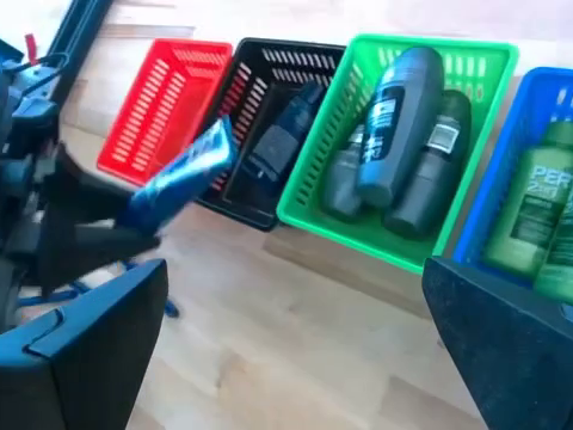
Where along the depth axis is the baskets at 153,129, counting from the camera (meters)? The depth is 0.426 m.
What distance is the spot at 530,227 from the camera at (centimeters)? 23.3 cm from the camera.
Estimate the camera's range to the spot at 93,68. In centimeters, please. It's roughly 54.6 cm from the lens.
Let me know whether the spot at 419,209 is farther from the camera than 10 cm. Yes.
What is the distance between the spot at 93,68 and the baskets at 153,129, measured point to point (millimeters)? About 211 mm.
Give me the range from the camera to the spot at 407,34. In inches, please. Estimated at 13.4 in.
